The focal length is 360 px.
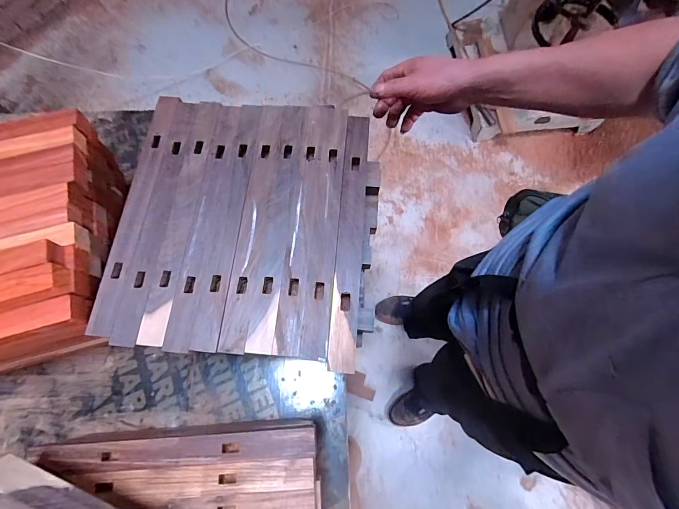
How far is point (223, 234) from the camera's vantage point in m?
0.433

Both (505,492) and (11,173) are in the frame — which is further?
(505,492)

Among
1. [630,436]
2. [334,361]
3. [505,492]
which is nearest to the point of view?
[630,436]

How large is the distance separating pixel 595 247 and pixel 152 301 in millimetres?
428

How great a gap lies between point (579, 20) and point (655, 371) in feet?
4.957

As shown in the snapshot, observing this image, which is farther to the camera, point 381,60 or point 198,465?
point 381,60

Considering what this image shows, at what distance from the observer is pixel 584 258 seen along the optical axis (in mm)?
282

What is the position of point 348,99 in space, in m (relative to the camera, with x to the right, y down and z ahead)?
(0.036, -0.693, 1.583)

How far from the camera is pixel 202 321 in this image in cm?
40.3

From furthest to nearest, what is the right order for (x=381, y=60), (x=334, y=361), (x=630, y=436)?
1. (x=381, y=60)
2. (x=334, y=361)
3. (x=630, y=436)

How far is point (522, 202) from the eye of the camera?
0.541 meters

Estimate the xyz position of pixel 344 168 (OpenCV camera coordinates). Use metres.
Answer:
(0.005, -0.112, 0.460)

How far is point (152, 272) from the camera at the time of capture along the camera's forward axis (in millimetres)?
418

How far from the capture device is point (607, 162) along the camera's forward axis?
1422mm

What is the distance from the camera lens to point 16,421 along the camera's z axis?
1.808ft

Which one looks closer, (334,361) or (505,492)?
(334,361)

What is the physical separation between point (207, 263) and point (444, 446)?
1.103 meters

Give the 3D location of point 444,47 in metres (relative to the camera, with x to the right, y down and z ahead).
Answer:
(0.499, -0.991, 1.701)

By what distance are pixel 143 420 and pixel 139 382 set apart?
0.056m

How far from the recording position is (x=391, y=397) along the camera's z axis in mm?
1234

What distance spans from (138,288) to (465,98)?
1.509 ft

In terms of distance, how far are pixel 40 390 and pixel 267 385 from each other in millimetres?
356

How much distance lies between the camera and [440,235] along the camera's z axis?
1.441m
